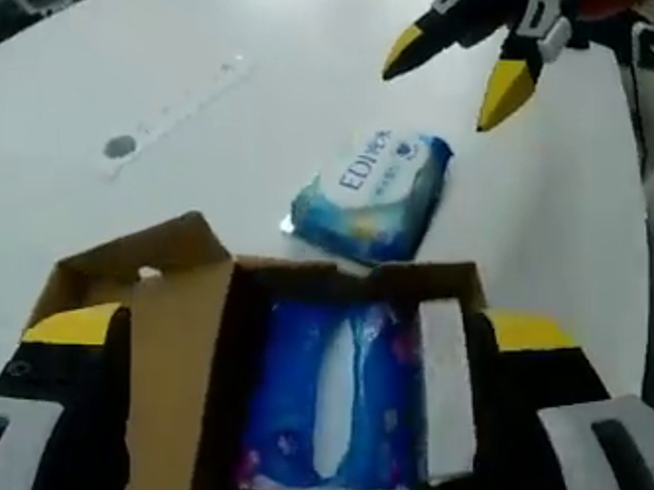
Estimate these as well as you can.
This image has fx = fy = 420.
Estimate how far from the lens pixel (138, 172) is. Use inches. 16.5 inches.
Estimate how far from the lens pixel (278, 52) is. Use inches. 23.1 inches.
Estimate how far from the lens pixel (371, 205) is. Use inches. 12.7 inches.
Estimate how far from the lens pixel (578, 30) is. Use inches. 25.2 inches.
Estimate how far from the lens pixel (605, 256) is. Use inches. 14.4 inches.
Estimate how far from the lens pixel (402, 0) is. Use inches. 29.1 inches.
